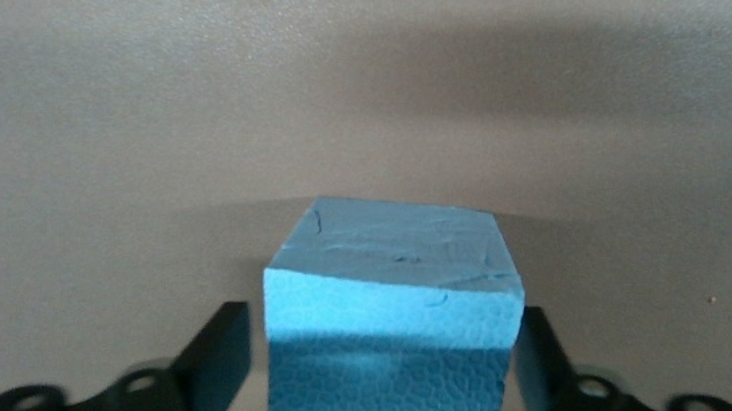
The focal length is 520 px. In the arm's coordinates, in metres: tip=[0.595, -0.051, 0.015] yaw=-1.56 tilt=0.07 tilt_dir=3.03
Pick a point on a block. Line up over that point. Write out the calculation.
Block: at (384, 343)
Going straight down, the gripper lands at: (383, 342)
Offset right in the picture ≈ 0.004 m
Offset up in the picture ≈ 0.026 m
Picture right, in the arm's axes = (cos(yaw), sin(yaw)) = (cos(-1.56), sin(-1.56)) = (0.011, -1.000)
Picture up, in the arm's axes = (-sin(yaw), cos(yaw)) = (1.000, 0.011)
Move = offset right · picture right + offset up · picture up = 0.004 · (0.011, -1.000) + 0.026 · (1.000, 0.011) = (0.026, -0.004) m
Goal = tip + move = (0.595, -0.051) + (0.026, -0.004) = (0.621, -0.055) m
Distance to move = √(0.026² + (-0.004)²) = 0.026 m
Lined up before moving (within 0.02 m)? 0.026 ≥ 0.02, so no
